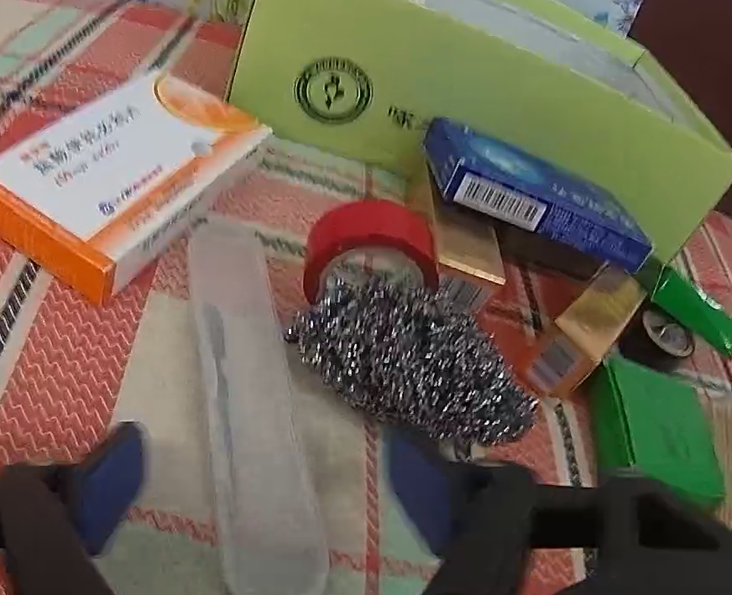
Q: distance from camera to the steel wool scrubber at (409, 356) (meters)?
A: 0.182 m
Q: Give me the range from the camera to the red tape roll at (371, 242). I need it in meters.
A: 0.197 m
Q: From this vantage point, how far off is point (70, 180) (meters)?
A: 0.193 m
